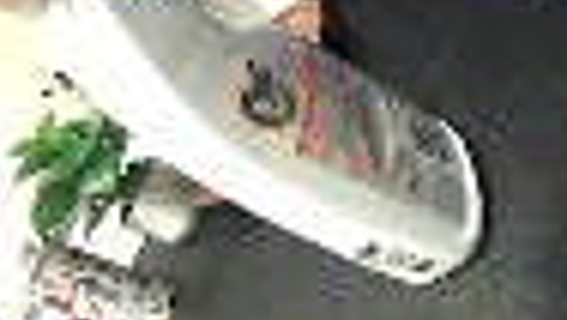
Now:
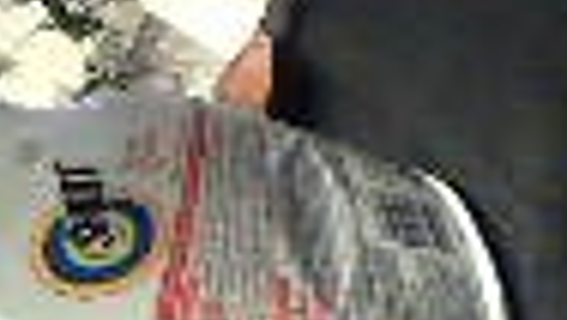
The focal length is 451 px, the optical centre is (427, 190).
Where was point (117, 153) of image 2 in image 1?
[275, 63]
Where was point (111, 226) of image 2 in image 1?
[275, 98]
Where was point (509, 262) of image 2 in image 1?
[487, 183]
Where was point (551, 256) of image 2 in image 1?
[515, 179]
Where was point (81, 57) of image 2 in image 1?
out of view
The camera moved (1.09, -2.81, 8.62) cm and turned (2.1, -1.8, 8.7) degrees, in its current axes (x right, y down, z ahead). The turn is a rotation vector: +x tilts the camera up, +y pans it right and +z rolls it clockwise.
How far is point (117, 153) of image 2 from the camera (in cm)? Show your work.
Same point in image 1: (275, 63)
Lens distortion: too large to triangulate
Estimated depth ≈ 9.7 cm
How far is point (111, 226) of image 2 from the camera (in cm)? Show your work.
Same point in image 1: (275, 98)
Lens distortion: too large to triangulate
Estimated depth ≈ 8.5 cm
